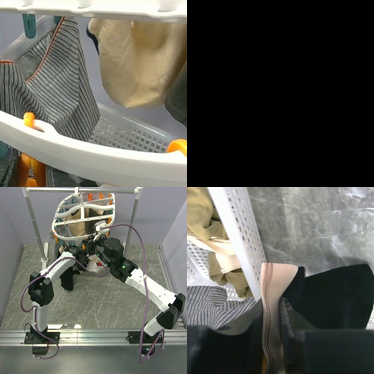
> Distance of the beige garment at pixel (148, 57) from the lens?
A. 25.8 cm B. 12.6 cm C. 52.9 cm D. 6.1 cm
C
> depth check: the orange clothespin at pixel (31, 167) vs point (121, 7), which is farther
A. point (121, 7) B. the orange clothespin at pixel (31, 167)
A
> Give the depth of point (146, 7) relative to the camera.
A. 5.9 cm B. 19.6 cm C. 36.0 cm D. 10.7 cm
B
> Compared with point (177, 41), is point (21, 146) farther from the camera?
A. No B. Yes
A
